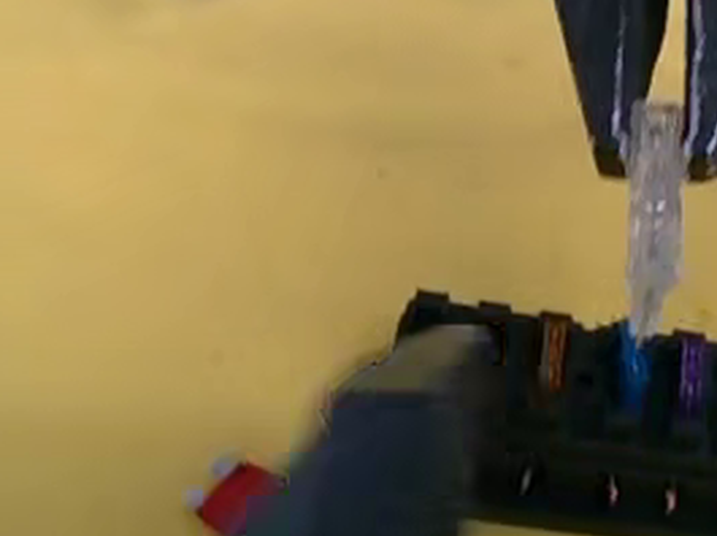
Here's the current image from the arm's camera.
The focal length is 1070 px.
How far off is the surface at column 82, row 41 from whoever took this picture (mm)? 374 millimetres
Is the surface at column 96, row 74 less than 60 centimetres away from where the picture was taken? yep
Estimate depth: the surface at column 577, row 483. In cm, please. 24.0 centimetres
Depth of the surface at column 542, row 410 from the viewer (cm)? 23.5 centimetres
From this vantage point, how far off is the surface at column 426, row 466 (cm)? 7.0 centimetres
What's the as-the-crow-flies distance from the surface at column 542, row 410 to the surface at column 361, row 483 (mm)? 172 millimetres
